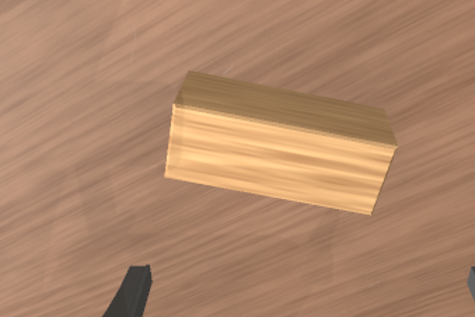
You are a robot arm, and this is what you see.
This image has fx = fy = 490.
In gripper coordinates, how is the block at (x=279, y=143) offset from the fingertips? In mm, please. left 9, up 6, forward 64
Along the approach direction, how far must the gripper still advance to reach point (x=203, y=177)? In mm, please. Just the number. 64
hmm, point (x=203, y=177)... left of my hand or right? left
